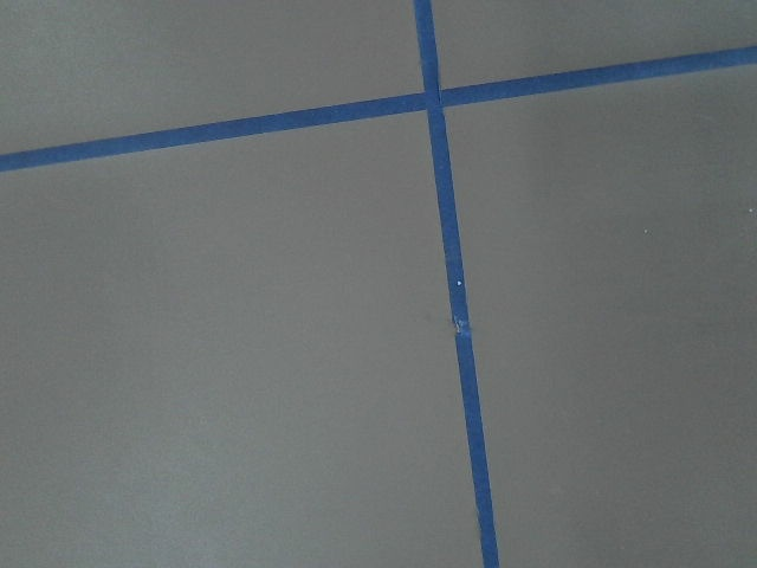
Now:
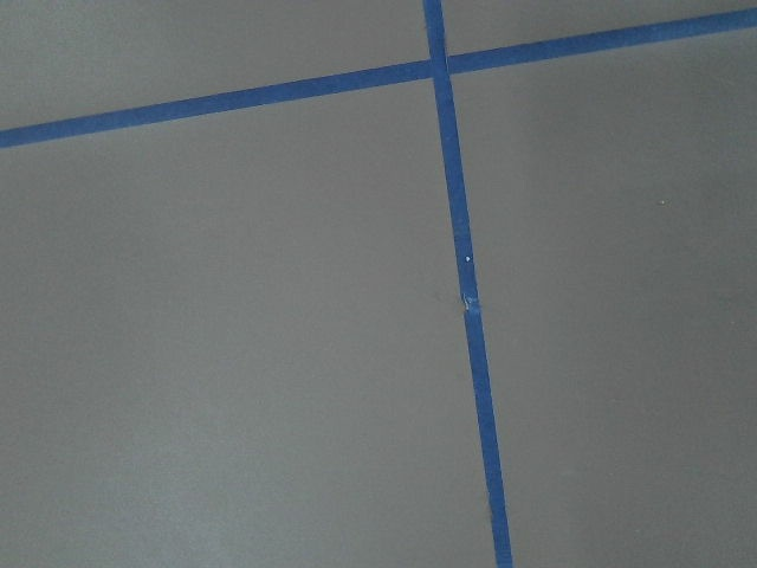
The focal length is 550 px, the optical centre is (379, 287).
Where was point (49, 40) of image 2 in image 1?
[57, 68]
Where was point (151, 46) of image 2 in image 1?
[156, 75]
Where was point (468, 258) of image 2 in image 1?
[460, 282]
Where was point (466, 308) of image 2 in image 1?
[457, 330]
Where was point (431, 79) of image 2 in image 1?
[425, 111]
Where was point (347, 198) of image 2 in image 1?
[343, 223]
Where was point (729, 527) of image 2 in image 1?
[710, 545]
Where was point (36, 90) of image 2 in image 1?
[43, 115]
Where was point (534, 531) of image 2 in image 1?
[521, 548]
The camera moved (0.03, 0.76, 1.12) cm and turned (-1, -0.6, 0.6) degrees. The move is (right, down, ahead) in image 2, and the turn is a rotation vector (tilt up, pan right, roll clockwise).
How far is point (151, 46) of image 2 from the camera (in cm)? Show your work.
In image 1: (156, 75)
Lens distortion: small
Without the rotation = (156, 75) rotated by (1, 0.6, -0.6) degrees = (159, 67)
Parallax in y = 67 - 46 = 21 px
Pixels from centre = 67 - 287 = -220 px
Depth = (focal length × move down - pixels from centre × move ahead) / parallax = (550 × 0.76 - (-220) × 1.12) / 21 = (418 - (-246.4)) / 21 = 664.4 / 21 = 31.6 cm
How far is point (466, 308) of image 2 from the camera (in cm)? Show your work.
In image 1: (457, 330)
Lens distortion: small
Without the rotation = (457, 330) rotated by (1, 0.6, -0.6) degrees = (463, 320)
Parallax in y = 320 - 308 = 12 px
Pixels from centre = 320 - 287 = 33 px
Depth = (focal length × move down - pixels from centre × move ahead) / parallax = (550 × 0.76 - 33 × 1.12) / 12 = (418 - 36.96) / 12 = 381.04 / 12 = 31.8 cm
